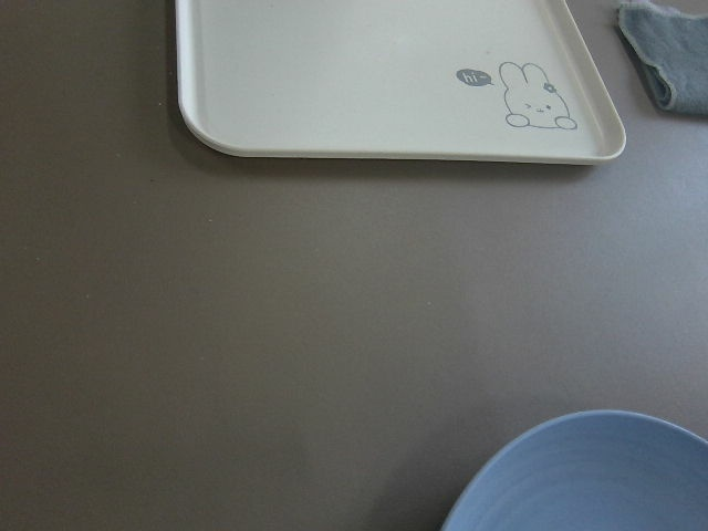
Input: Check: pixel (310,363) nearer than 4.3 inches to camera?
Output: No
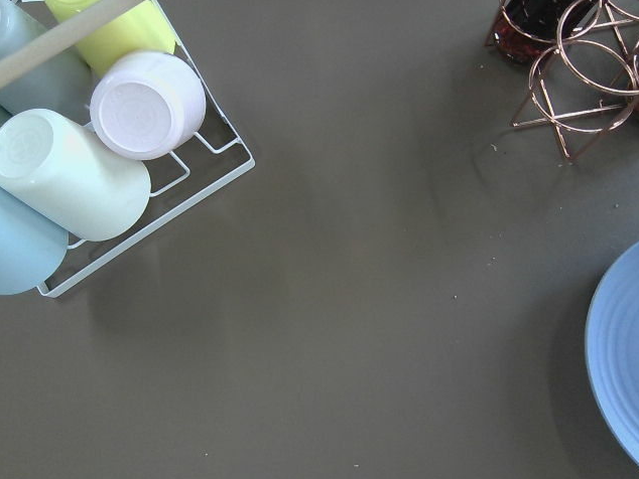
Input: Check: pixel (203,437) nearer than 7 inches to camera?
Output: No
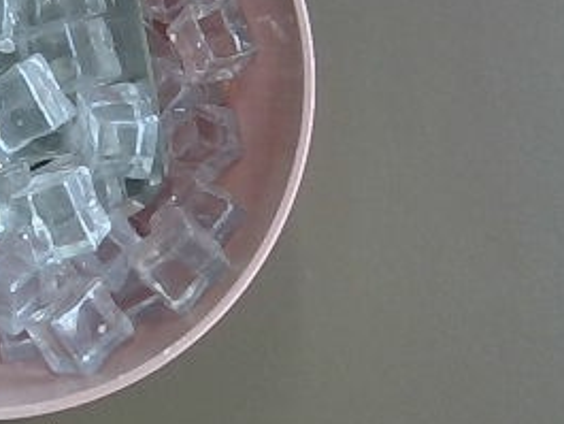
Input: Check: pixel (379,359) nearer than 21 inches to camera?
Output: Yes
